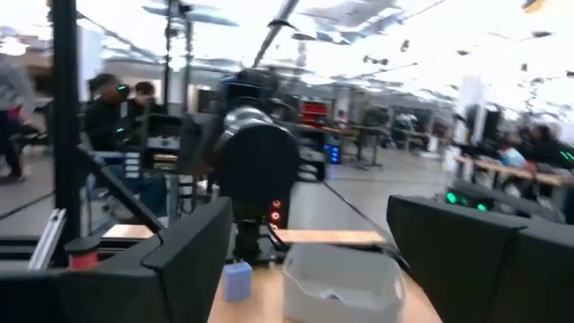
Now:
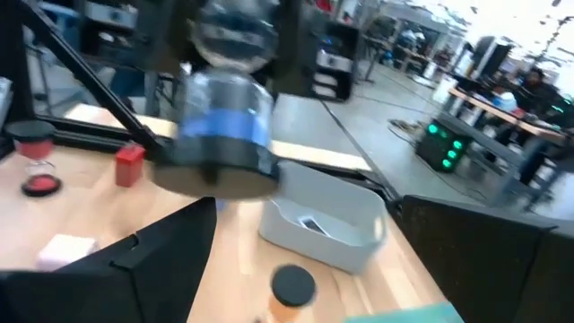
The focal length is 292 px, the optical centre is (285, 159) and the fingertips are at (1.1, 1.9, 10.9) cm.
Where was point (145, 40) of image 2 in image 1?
[185, 157]
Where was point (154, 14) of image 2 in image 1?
[193, 141]
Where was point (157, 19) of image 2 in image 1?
[195, 144]
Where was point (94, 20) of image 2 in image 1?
[151, 147]
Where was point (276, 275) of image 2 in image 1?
out of view
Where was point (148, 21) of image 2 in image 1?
[188, 146]
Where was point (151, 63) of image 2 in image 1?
[189, 170]
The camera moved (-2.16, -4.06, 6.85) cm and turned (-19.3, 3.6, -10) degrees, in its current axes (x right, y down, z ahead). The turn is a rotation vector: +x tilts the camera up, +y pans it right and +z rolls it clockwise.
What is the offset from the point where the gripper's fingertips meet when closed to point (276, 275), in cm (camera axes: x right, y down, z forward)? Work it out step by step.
In image 1: out of view, so can't triangulate
Estimated depth ≈ 28.8 cm
Right of the camera = (x - centre x) * depth / focal length = (276 - 285) * 28.8 / 292 = -0.9 cm
Down from the camera = (y - centre y) * depth / focal length = (275 - 159) * 28.8 / 292 = 11.4 cm
Offset = (right, down, depth) - fingertips = (-0.9, 11.4, 28.8) - (1.1, 1.9, 10.9) = (-2.0, 9.5, 17.9) cm
Between the fingers? no
